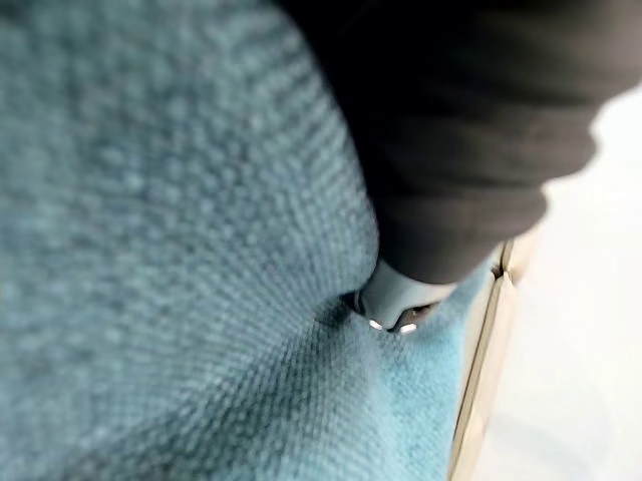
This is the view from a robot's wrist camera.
[INFO] the point at (533, 219) depth from viewpoint: 64 millimeters
[INFO] the point at (212, 131) depth from viewpoint: 51 millimeters
[INFO] the point at (280, 197) depth from viewpoint: 60 millimeters
[INFO] the point at (267, 467) depth from viewpoint: 61 millimeters
